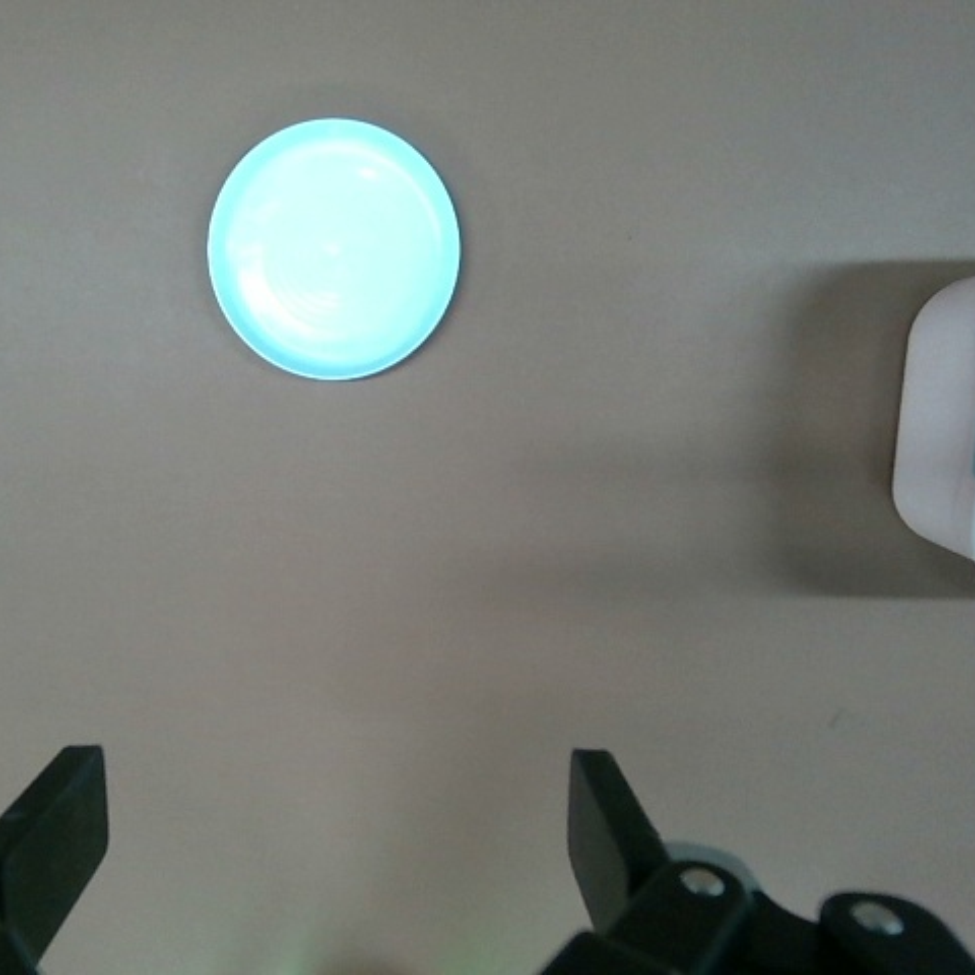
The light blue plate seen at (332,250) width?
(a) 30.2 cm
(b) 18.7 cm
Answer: b
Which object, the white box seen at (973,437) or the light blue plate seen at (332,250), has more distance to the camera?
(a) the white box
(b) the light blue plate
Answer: b
